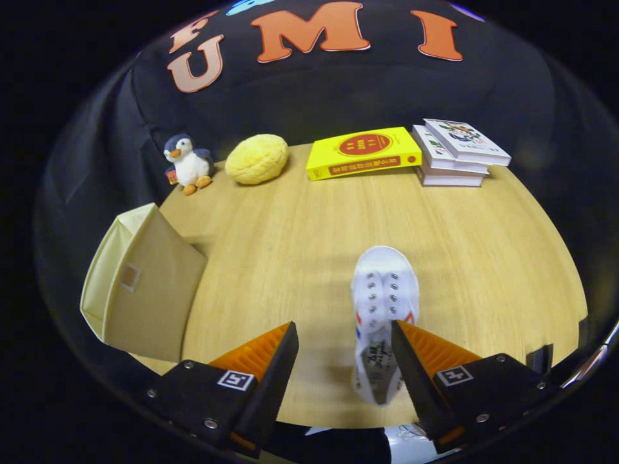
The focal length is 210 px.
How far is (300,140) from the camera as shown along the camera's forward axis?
69.8 centimetres

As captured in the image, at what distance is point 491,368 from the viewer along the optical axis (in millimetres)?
45

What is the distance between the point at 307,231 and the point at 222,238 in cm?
18.4

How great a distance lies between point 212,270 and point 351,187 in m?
0.344

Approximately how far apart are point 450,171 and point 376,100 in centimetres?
37.9

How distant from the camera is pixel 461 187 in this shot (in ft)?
1.254

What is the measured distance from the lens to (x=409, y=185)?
1.360ft

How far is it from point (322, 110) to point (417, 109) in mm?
311

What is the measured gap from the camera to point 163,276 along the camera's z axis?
0.865 feet

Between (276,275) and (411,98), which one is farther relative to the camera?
(411,98)

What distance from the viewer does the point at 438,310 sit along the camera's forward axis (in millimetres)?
231

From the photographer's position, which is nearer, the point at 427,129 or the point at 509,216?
the point at 509,216

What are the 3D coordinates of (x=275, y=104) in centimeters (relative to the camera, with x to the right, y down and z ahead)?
(-13.7, -50.1, 59.9)

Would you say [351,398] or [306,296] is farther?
[306,296]

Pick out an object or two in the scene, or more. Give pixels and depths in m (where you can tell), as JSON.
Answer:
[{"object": "yellow plush ball", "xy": [257, 158], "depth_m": 0.462}, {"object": "toy penguin", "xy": [186, 164], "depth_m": 0.544}, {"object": "white shoe", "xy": [383, 303]}, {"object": "wooden table", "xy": [283, 245], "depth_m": 0.371}, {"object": "yellow book", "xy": [364, 153], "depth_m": 0.436}, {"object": "cream storage box", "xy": [140, 290]}]

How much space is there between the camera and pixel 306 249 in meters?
0.356

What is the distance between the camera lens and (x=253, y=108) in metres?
0.619

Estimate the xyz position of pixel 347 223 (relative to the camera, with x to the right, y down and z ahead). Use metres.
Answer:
(0.069, -0.017, 0.378)
